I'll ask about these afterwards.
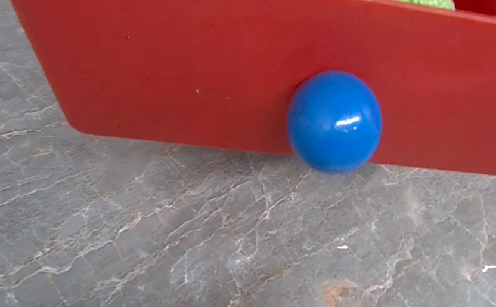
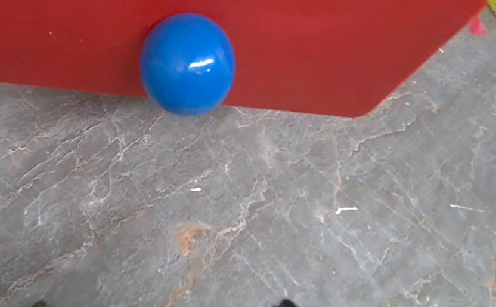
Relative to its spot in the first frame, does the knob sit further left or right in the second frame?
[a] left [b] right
[a] left
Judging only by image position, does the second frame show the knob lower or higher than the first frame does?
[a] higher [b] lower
[a] higher
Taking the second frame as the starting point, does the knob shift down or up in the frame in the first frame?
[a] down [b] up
[a] down
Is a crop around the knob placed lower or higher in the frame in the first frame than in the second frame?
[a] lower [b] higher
[a] lower
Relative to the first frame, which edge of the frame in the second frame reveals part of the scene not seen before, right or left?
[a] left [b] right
[b] right
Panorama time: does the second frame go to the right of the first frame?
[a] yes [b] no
[a] yes
